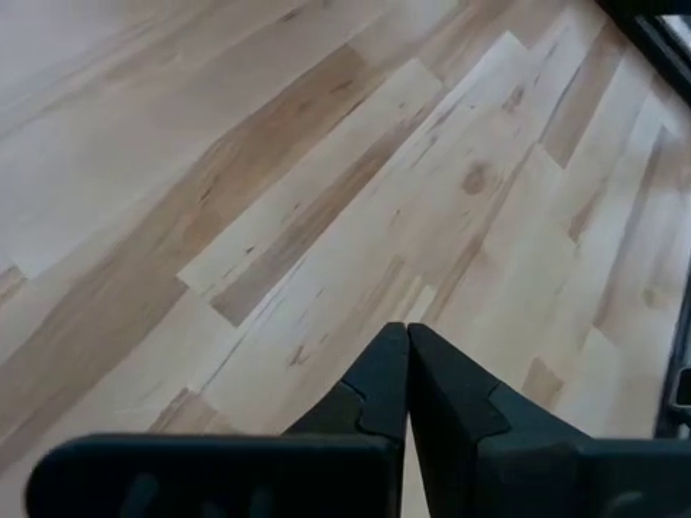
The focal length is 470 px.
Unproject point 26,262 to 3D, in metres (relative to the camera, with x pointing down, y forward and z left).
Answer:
(0.002, 0.232, 0.154)

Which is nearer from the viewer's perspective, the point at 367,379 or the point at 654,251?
the point at 367,379

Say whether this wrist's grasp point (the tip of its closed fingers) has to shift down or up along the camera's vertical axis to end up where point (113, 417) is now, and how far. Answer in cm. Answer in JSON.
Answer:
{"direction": "down", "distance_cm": 5.6}

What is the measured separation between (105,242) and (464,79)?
328 mm

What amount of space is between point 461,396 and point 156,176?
9.79 inches

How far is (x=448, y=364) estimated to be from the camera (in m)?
0.081

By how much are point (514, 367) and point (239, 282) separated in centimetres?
20.6

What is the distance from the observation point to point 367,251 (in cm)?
31.6

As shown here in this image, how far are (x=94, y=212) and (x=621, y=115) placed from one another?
0.544 m

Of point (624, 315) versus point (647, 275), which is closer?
point (624, 315)

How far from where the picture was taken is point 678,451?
0.111 feet

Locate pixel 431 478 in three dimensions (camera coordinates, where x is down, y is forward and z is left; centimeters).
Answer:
(3.9, 8.1, -1.5)

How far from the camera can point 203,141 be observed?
0.292 meters

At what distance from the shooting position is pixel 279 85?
0.331m

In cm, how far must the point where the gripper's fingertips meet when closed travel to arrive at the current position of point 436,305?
22.1

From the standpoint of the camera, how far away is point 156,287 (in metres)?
0.252

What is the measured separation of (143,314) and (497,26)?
43.8cm

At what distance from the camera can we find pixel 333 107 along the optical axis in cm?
34.4

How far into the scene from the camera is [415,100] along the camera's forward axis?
38.4cm

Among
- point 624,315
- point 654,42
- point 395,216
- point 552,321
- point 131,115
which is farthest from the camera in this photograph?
point 654,42

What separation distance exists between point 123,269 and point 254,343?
0.258ft

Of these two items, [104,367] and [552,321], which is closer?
[104,367]

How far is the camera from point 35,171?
0.810 feet

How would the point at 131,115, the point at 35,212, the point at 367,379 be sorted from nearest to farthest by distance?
the point at 367,379 < the point at 35,212 < the point at 131,115

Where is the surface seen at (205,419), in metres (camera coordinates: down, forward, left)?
(0.082, 0.241, 0.072)

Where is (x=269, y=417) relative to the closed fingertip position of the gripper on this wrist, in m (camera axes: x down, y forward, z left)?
(0.066, 0.146, 0.056)

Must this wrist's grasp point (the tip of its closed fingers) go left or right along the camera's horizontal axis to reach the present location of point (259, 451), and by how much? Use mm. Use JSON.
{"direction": "left", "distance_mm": 22}
